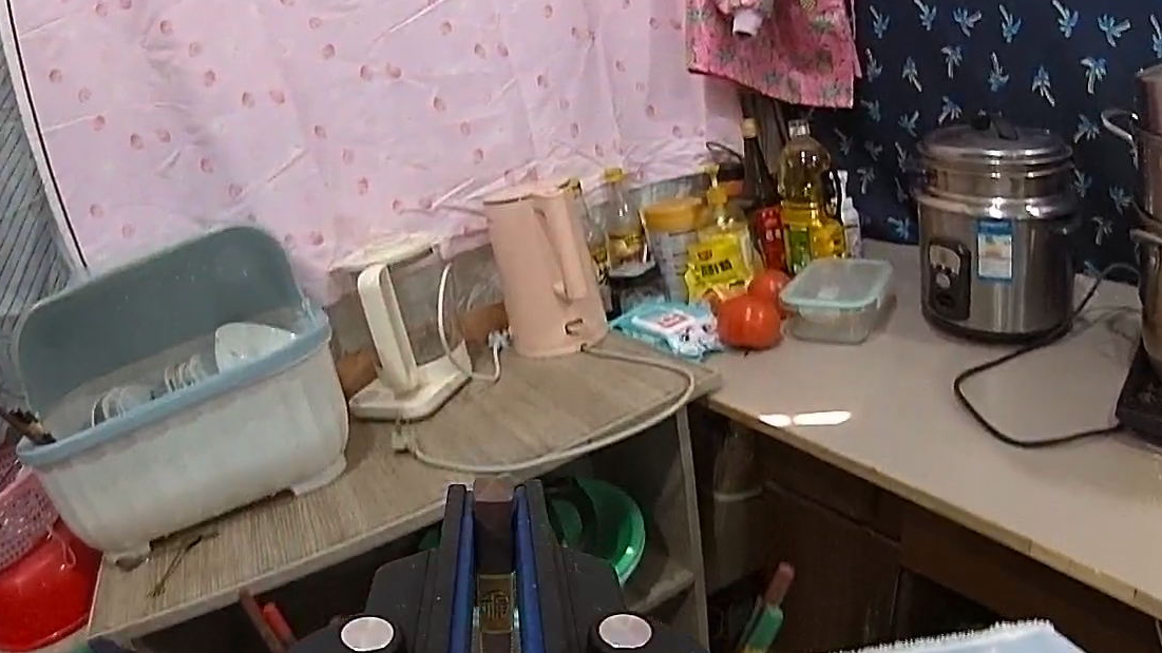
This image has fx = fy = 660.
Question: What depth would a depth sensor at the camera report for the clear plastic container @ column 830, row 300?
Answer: 81.0 cm

